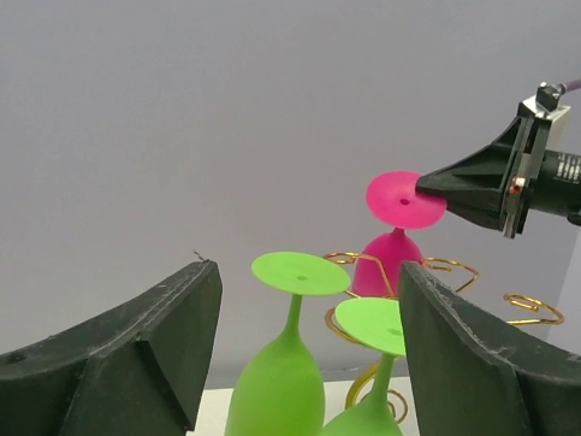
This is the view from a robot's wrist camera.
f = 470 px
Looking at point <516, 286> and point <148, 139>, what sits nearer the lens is point <148, 139>.
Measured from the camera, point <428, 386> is 10.2 cm away.
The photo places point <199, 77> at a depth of 65.7 cm.
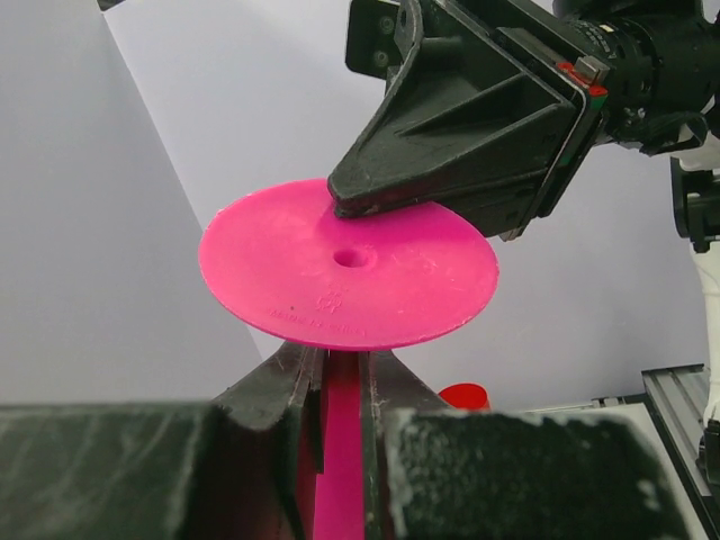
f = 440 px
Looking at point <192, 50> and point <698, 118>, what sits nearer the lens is point <698, 118>.
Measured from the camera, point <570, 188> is 70.4 cm away.
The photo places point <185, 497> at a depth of 3.1 cm.
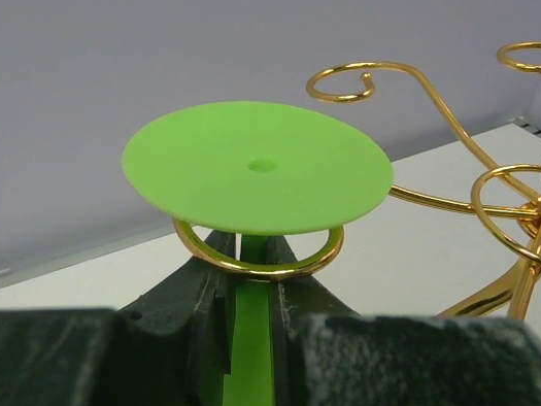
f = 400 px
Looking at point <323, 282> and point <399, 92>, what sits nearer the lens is point <323, 282>.
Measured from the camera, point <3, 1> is 35.5 cm away.
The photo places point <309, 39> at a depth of 52.0 cm.
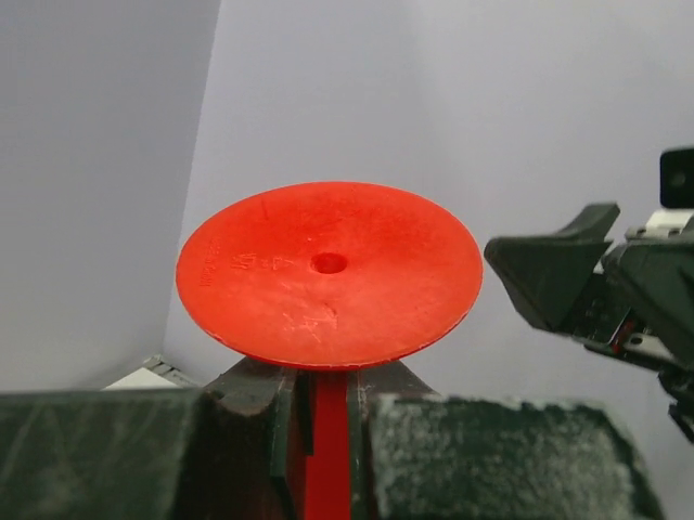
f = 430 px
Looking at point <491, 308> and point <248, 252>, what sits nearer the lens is point <248, 252>.
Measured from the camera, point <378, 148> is 71.1 cm away.
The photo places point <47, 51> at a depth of 50.4 cm.
